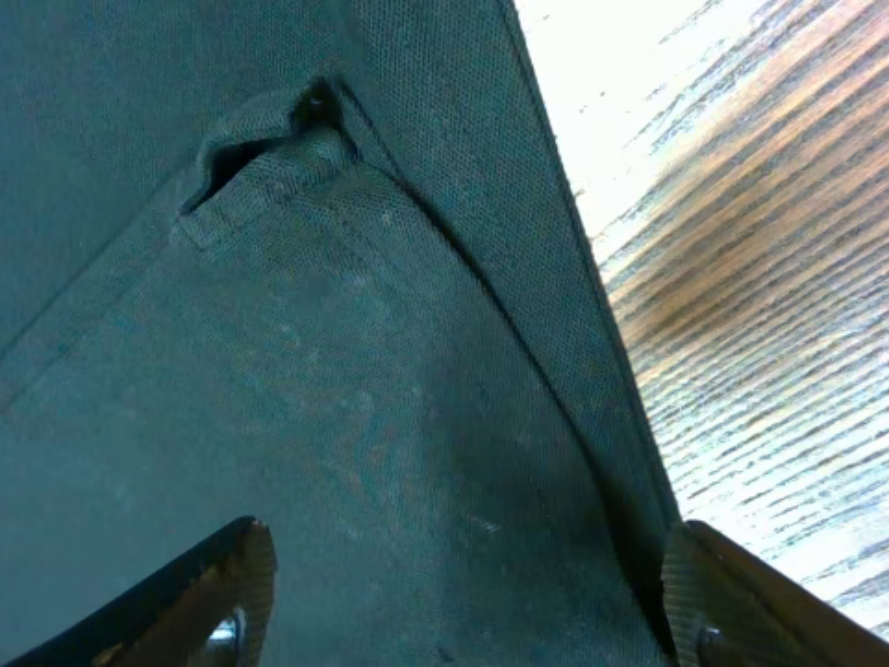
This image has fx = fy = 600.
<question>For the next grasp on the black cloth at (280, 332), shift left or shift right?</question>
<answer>left</answer>
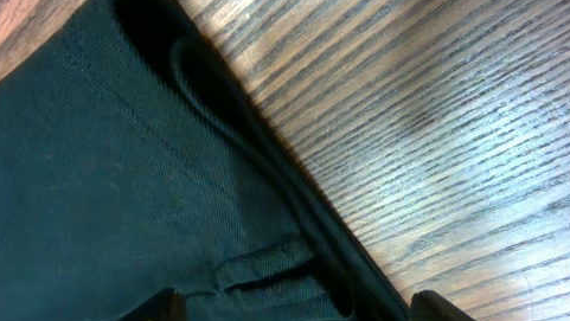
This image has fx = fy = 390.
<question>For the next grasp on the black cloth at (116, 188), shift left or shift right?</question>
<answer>left</answer>
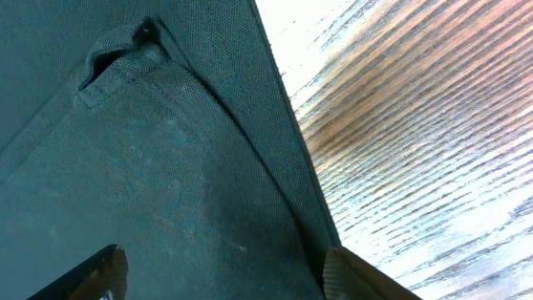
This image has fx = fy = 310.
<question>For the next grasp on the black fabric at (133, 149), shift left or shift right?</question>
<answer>left</answer>
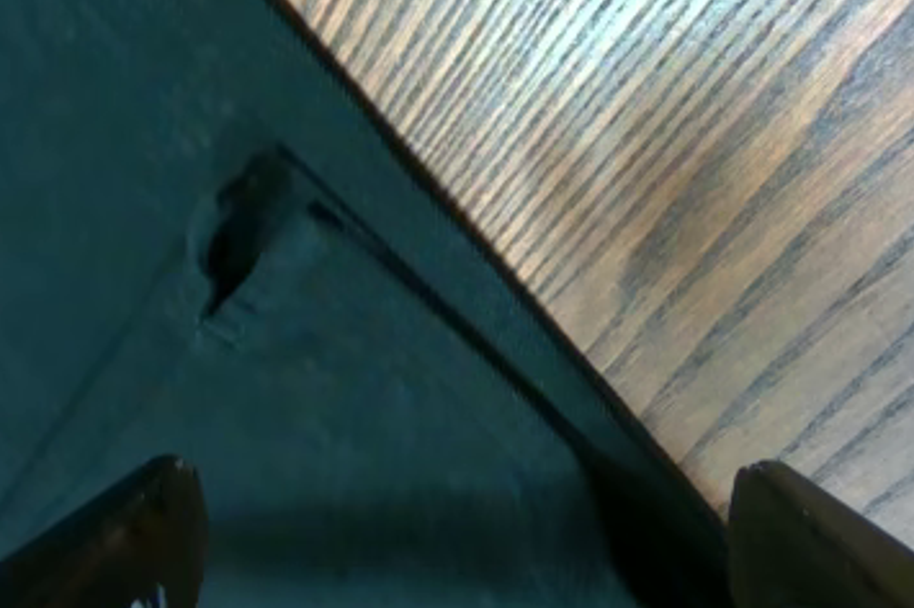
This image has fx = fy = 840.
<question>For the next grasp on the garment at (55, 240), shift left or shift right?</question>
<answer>left</answer>
